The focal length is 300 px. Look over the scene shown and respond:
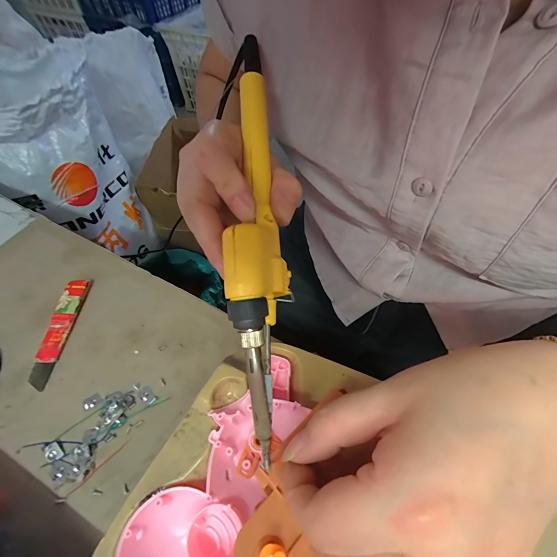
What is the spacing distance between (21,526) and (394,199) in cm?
32.0

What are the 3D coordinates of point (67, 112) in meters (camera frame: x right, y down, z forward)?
(-0.376, -0.297, 0.536)

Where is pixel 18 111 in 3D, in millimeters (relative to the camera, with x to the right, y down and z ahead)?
(-413, -265, 476)

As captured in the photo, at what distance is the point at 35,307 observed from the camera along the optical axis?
0.298m

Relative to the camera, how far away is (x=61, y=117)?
53.4 centimetres

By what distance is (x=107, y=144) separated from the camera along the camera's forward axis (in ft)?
2.220

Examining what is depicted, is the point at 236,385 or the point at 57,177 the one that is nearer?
the point at 236,385

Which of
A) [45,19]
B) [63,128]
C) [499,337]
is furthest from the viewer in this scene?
[45,19]

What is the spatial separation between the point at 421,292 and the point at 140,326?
0.822ft

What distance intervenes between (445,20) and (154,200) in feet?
2.577

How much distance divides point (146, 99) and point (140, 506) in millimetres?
1027

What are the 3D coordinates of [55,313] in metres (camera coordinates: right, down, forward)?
(-0.210, 0.033, 0.283)

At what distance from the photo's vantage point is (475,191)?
157mm

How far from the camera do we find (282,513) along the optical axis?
0.453ft

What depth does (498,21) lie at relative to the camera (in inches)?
5.43

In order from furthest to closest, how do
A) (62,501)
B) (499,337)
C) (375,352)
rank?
(375,352) > (499,337) > (62,501)

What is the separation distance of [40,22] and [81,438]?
2243 millimetres

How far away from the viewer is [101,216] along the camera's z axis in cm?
66.5

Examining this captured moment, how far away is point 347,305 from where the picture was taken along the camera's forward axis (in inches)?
12.09

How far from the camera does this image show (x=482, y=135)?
0.141m

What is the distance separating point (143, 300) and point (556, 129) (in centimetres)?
31.6

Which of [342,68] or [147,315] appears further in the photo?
[147,315]

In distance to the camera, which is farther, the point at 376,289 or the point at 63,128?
the point at 63,128
